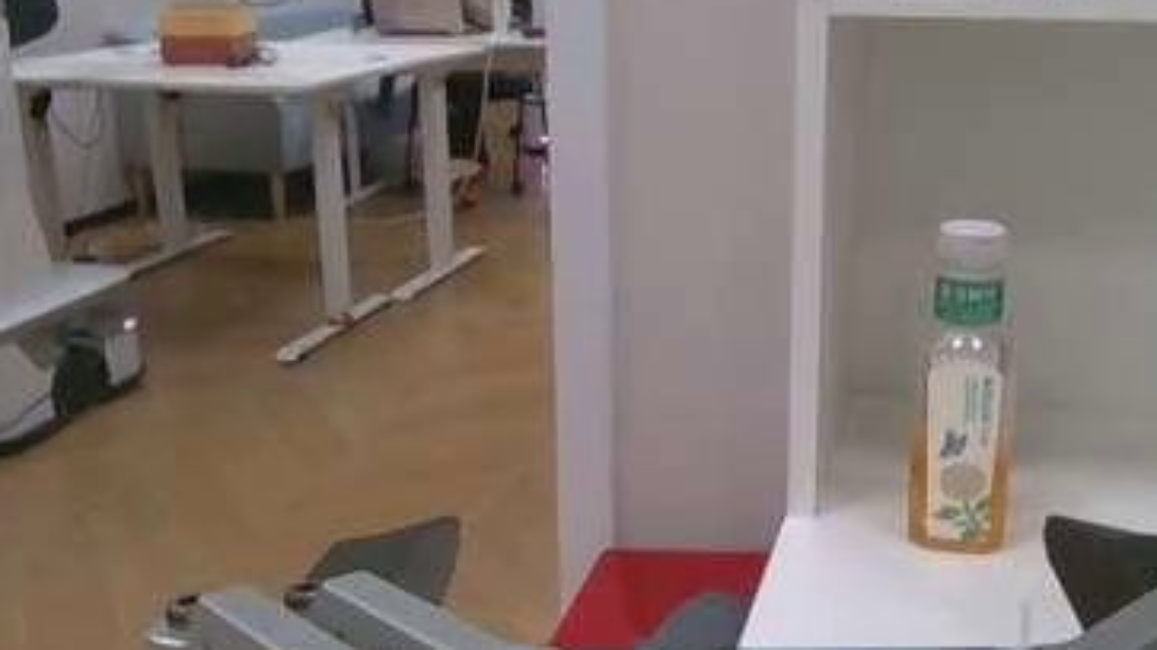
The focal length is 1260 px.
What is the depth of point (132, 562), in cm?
226.2
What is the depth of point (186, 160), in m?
4.590
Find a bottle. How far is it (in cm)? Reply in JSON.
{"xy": [964, 431], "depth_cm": 75.9}
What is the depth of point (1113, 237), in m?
0.971
